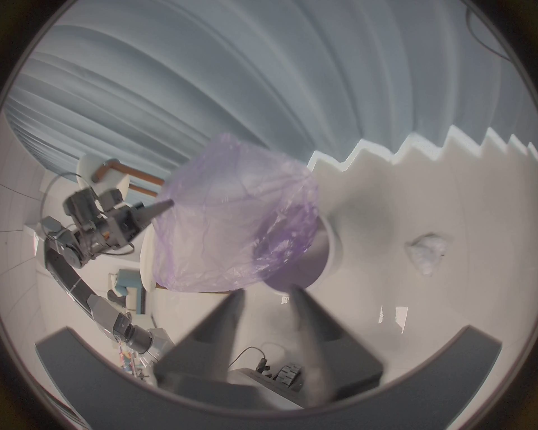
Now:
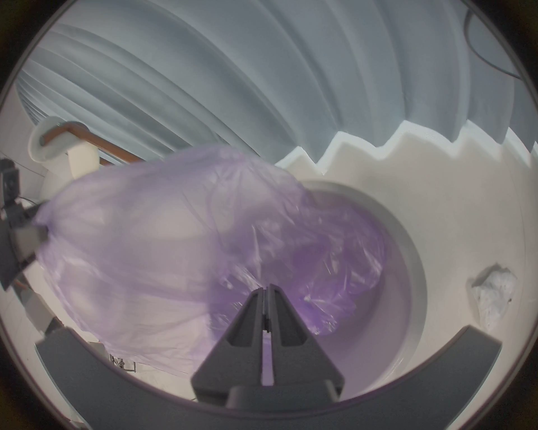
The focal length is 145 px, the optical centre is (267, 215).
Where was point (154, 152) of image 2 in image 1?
[168, 172]
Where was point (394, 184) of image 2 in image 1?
[351, 187]
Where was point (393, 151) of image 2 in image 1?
[352, 163]
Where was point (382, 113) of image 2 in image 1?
[340, 143]
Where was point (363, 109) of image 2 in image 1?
[327, 142]
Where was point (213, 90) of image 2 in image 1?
[226, 133]
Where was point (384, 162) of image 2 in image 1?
[345, 172]
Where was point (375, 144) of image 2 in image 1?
[338, 160]
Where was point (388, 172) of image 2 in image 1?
[348, 179]
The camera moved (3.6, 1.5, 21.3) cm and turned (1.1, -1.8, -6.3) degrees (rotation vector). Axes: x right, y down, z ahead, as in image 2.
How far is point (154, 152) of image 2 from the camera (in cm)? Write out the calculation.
Match in image 1: (168, 172)
Lens distortion: too large to triangulate
Estimated depth: about 66.5 cm
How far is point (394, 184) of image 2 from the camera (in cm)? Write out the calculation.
Match in image 1: (351, 187)
Lens distortion: too large to triangulate
Estimated depth: about 28.0 cm
